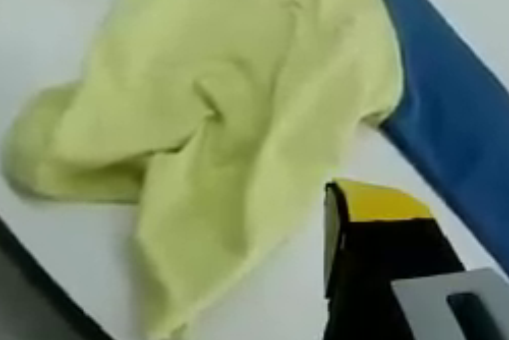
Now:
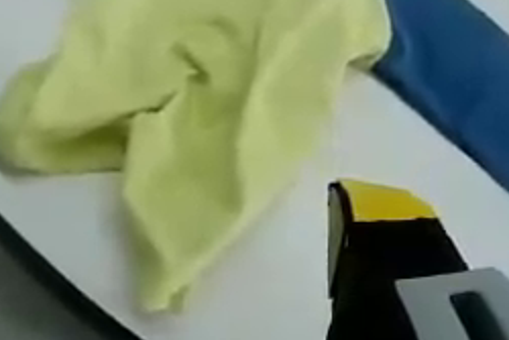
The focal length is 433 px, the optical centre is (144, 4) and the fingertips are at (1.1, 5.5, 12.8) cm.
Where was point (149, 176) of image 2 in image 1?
[163, 215]
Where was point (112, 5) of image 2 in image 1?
[137, 32]
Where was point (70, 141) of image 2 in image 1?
[89, 172]
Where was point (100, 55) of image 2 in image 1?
[123, 86]
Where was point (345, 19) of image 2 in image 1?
[361, 71]
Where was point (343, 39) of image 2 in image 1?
[357, 93]
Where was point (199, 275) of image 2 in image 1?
[202, 314]
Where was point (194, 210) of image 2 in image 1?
[202, 252]
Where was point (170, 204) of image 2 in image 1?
[180, 245]
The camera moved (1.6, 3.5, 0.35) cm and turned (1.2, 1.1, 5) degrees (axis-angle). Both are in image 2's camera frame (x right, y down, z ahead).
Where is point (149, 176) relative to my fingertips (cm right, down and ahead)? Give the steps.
In image 1: (163, 215)
Lens distortion: too large to triangulate
Estimated depth ≈ 25.0 cm
Right of the camera ≈ 0.3 cm
Down from the camera ≈ 10.5 cm
Offset = (right, down, depth) − fingertips = (0.3, 10.5, 25.0) − (1.1, 5.5, 12.8) = (-0.8, 5.0, 12.2) cm
Between the fingers? no
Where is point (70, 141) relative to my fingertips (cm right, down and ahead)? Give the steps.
In image 1: (89, 172)
Lens distortion: too large to triangulate
Estimated depth ≈ 27.7 cm
Right of the camera ≈ -5.0 cm
Down from the camera ≈ 9.2 cm
Offset = (right, down, depth) − fingertips = (-5.0, 9.2, 27.7) − (1.1, 5.5, 12.8) = (-6.1, 3.7, 14.9) cm
Between the fingers? no
